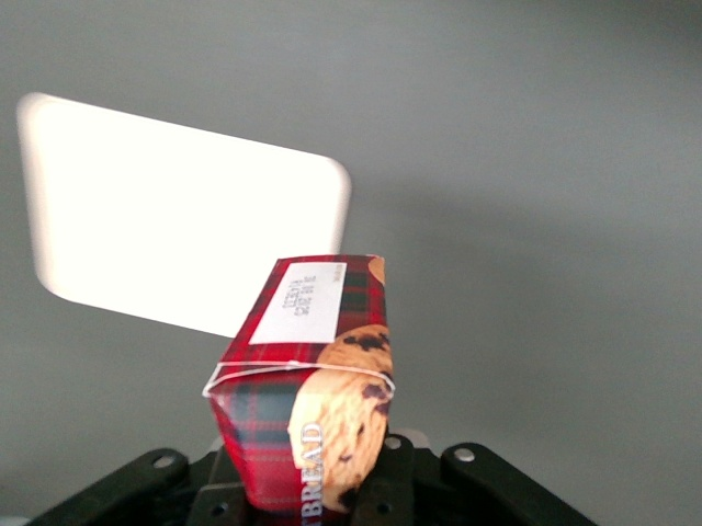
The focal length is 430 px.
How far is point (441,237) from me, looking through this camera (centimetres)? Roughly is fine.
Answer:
Roughly 45 cm.
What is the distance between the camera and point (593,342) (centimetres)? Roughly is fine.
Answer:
49 cm.
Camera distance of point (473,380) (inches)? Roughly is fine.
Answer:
Its depth is about 20 in.
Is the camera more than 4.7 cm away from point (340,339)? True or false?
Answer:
true
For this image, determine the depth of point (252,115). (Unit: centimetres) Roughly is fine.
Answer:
40 cm or so.
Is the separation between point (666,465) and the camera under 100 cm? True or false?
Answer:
true
